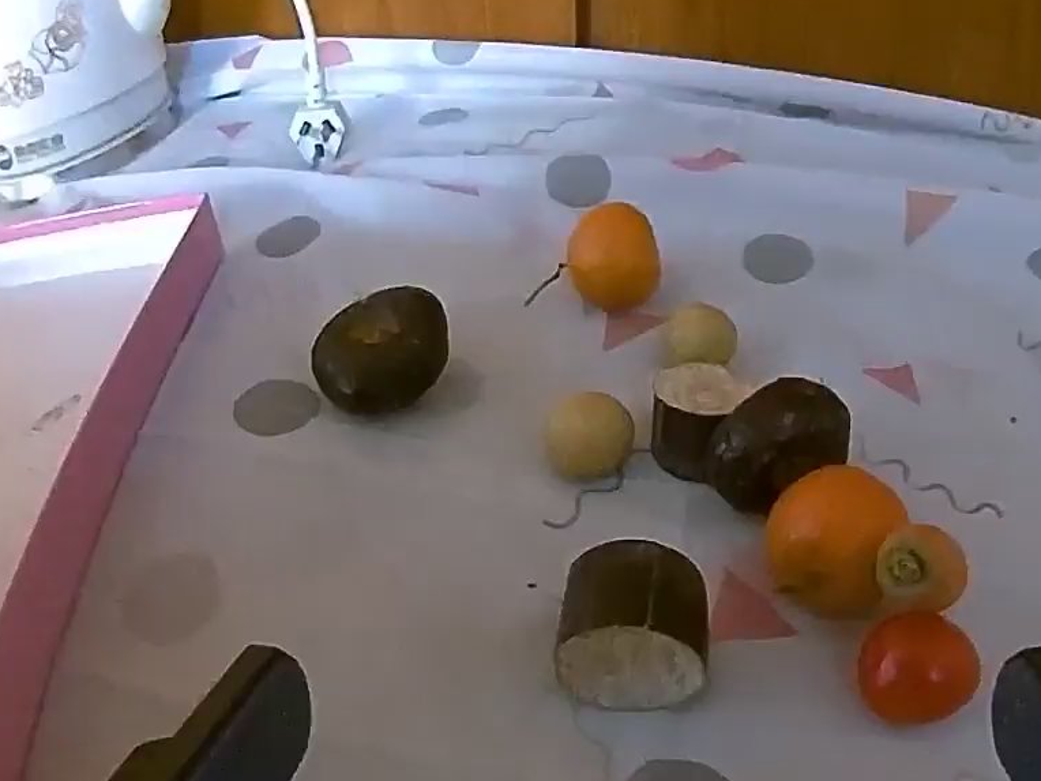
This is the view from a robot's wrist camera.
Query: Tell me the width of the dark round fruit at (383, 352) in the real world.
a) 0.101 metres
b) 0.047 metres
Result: b)
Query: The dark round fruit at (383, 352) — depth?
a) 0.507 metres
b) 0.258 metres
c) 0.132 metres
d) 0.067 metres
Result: b)
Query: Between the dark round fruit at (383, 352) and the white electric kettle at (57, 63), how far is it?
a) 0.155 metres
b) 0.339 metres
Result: b)
